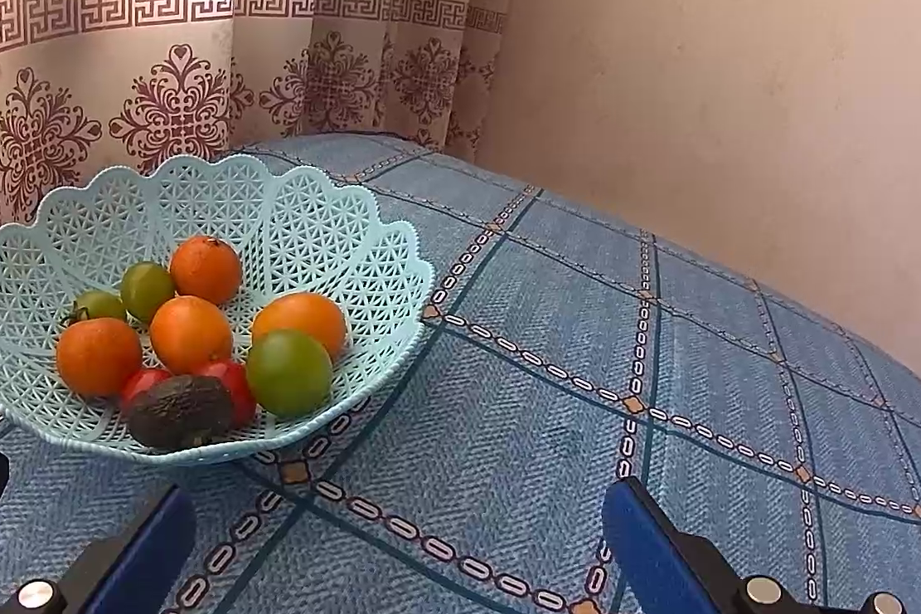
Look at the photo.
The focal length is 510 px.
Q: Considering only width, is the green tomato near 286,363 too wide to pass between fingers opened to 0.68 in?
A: Yes
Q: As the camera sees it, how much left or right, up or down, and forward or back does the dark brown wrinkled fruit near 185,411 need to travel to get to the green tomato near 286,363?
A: 1.1 in to the right, 0.6 in up, 1.3 in forward
